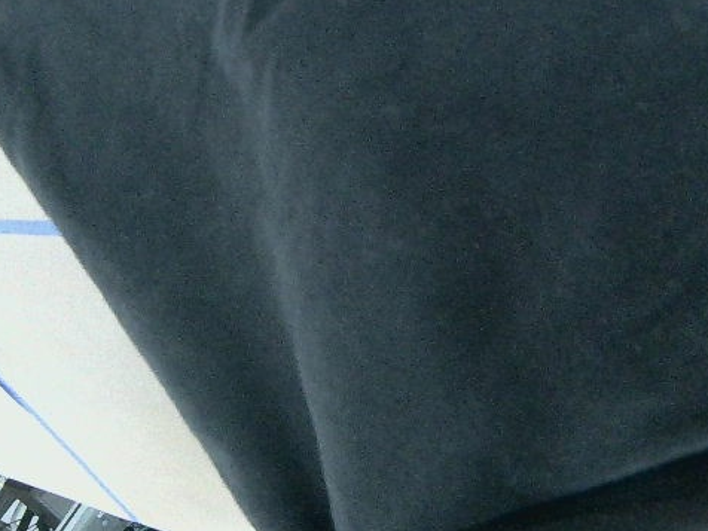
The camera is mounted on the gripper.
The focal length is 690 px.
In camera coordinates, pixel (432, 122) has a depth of 182 mm.
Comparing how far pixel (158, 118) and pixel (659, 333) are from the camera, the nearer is pixel (659, 333).
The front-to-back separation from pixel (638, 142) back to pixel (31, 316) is 268 mm.
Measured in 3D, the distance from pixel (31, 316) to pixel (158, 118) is 259 mm.
